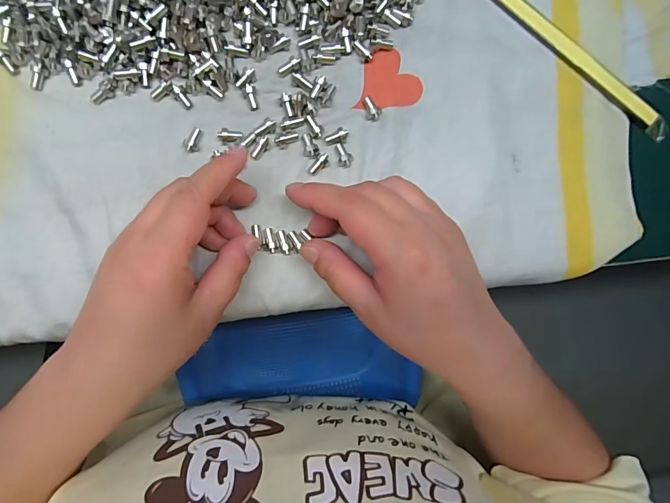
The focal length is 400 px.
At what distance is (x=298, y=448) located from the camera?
24.2 centimetres

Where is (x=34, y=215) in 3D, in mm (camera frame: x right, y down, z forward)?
(-188, -22, 237)

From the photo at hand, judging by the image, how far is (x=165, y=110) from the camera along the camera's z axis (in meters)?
0.249

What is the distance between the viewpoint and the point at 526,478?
0.964ft

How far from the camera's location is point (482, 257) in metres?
0.280

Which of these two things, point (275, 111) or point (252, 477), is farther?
point (275, 111)

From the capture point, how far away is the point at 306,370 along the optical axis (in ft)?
1.431

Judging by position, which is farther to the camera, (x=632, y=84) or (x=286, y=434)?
(x=632, y=84)

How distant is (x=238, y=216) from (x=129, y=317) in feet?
0.309

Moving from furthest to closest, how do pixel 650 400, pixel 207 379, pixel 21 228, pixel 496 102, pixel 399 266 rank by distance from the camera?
pixel 650 400 → pixel 207 379 → pixel 496 102 → pixel 21 228 → pixel 399 266

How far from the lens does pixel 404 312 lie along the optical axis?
215mm

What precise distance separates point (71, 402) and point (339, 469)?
147mm

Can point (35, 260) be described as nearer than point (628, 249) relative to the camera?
Yes

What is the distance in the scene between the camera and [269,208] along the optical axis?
0.851 feet

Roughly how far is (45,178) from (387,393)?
1.196 feet

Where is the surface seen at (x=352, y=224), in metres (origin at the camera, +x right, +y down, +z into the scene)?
(0.008, -0.014, 0.211)

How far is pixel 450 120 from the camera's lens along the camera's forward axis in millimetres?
273

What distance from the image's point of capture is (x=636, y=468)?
30.7 centimetres

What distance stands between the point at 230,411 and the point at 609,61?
354mm

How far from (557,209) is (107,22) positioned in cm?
31.2

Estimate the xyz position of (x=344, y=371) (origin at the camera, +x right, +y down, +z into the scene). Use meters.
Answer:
(0.009, 0.130, 0.447)

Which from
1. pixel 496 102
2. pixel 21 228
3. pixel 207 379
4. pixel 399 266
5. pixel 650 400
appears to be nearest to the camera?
pixel 399 266
